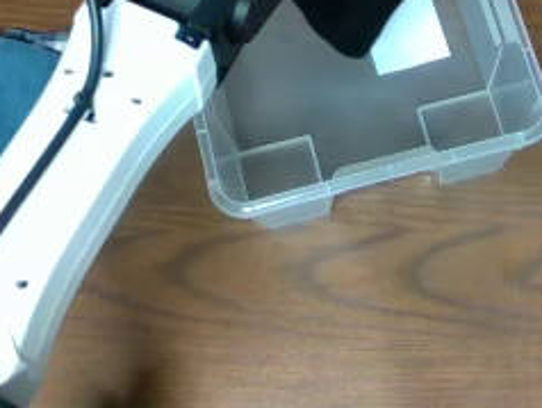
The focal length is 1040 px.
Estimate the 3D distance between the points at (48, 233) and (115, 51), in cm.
8.8
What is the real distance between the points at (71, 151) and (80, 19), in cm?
6.6
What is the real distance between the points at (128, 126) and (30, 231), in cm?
6.2
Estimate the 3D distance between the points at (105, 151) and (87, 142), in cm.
0.9
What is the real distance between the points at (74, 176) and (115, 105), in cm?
3.7
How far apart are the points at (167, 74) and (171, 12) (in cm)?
3.0
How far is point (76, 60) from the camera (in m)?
0.47
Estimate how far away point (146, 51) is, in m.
0.47
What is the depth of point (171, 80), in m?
0.47
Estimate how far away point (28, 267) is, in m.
0.43
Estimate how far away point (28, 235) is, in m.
0.43
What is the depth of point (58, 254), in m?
0.44
